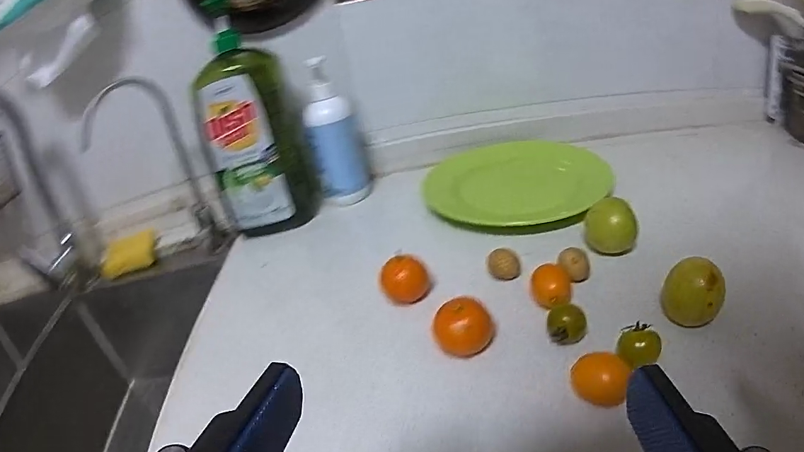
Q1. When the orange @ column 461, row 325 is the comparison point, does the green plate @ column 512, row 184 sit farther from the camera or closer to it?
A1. farther

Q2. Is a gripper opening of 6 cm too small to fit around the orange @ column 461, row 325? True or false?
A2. false

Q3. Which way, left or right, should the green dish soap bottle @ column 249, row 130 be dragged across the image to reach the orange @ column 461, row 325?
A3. right

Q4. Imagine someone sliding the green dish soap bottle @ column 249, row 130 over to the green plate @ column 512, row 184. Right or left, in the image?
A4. right

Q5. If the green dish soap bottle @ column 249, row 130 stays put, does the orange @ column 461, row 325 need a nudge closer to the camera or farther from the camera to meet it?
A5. farther

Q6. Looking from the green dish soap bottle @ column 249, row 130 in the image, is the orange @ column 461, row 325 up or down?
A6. down

